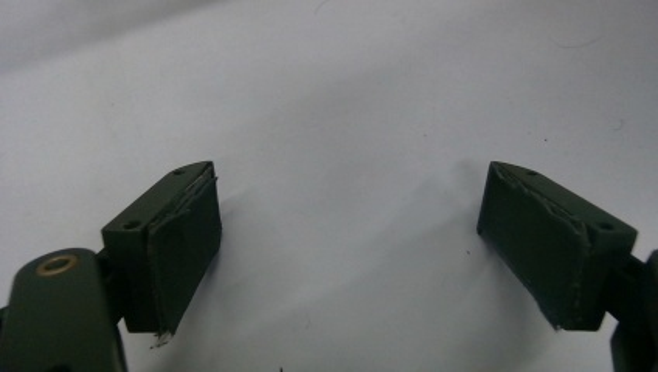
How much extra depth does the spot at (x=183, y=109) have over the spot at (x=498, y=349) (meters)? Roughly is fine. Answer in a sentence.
In this image, the spot at (x=183, y=109) is behind the spot at (x=498, y=349) by roughly 0.03 meters.

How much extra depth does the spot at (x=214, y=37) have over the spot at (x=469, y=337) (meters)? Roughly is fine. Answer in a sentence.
In this image, the spot at (x=214, y=37) is behind the spot at (x=469, y=337) by roughly 0.05 meters.

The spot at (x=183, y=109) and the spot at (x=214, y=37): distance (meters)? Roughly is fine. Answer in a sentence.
The vector from the spot at (x=183, y=109) to the spot at (x=214, y=37) has a length of 0.04 meters.

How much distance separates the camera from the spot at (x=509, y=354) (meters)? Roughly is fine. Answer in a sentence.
The camera is separated from the spot at (x=509, y=354) by 0.09 meters.

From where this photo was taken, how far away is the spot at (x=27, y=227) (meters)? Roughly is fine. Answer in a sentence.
From the viewpoint of this photo, the spot at (x=27, y=227) is 0.10 meters away.

